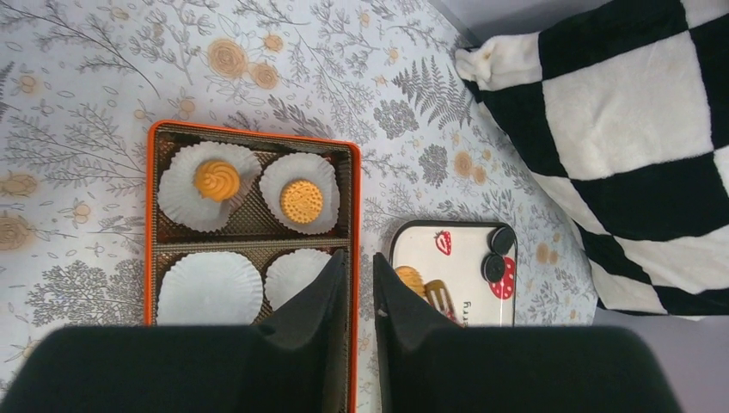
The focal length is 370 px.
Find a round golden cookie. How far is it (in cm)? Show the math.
Pixel: (302, 198)
Endpoints: (302, 180), (302, 224)
Size in pixels = 224 − 180 = 44 px
Real size ≈ 4.8 cm
Distance = focal length × real size ÷ size in pixels = 370 × 4.8 ÷ 44 = 40.4 cm
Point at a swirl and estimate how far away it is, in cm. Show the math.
Pixel: (216, 174)
Endpoints: (194, 181), (239, 181)
Size in pixels = 239 − 194 = 45 px
Real size ≈ 4.1 cm
Distance = focal length × real size ÷ size in pixels = 370 × 4.1 ÷ 45 = 33.7 cm
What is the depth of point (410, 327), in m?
0.075
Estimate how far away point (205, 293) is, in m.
0.362
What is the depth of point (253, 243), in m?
0.360
